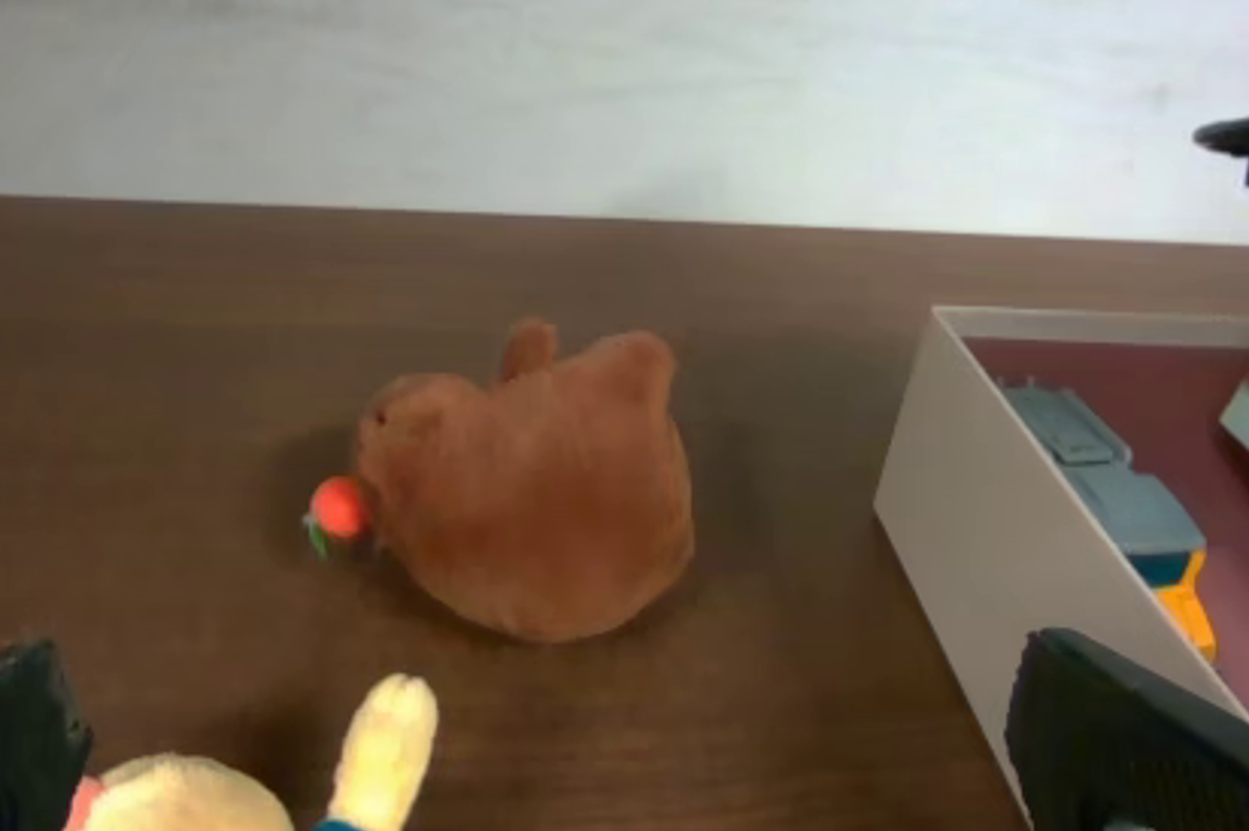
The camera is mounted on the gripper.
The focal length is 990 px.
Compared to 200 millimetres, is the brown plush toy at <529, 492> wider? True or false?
False.

